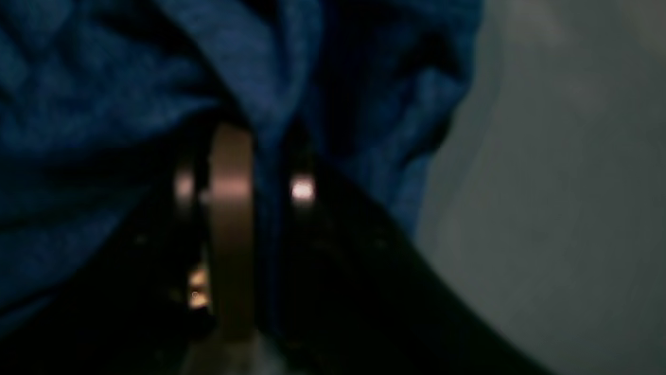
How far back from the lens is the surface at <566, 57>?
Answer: The surface at <566, 57> sits about 10.2 centimetres away.
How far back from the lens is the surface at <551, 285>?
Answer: The surface at <551, 285> sits about 10.6 centimetres away.
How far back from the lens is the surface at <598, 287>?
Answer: The surface at <598, 287> sits about 10.3 centimetres away.
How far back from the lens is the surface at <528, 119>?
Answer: The surface at <528, 119> sits about 10.5 centimetres away.
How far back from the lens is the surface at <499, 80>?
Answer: The surface at <499, 80> sits about 10.5 centimetres away.
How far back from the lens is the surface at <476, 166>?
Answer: The surface at <476, 166> sits about 10.7 centimetres away.
